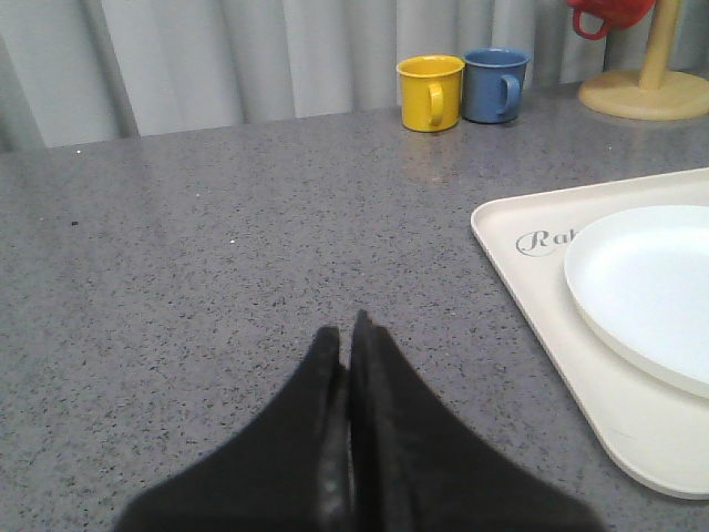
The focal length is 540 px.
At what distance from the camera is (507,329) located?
349mm

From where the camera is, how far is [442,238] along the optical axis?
1.454 ft

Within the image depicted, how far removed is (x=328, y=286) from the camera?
0.402 meters

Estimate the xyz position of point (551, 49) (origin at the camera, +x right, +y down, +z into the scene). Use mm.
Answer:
(256, -251, 716)

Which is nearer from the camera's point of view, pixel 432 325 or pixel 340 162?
pixel 432 325

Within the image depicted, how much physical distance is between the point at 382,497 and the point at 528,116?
0.633 meters

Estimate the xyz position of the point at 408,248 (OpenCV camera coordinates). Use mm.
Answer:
(42, 6, 435)

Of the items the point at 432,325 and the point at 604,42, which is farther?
the point at 604,42

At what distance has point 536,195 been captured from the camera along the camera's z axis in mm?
464

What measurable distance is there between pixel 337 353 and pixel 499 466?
46 millimetres

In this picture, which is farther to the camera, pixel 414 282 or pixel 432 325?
pixel 414 282

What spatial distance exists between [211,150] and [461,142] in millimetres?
288

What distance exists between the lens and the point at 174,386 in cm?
33.2

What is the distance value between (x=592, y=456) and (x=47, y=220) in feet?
1.635

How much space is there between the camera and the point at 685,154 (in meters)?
0.532

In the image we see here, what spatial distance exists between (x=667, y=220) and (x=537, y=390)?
0.192 metres

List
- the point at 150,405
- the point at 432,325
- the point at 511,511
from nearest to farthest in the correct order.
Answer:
1. the point at 511,511
2. the point at 150,405
3. the point at 432,325

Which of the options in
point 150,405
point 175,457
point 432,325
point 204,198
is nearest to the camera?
point 175,457

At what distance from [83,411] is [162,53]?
45.4 centimetres

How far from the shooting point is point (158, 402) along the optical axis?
322mm

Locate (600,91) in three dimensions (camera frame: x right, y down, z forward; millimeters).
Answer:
(296, -181, 660)

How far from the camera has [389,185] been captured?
52.8cm

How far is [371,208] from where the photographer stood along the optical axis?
0.492 metres
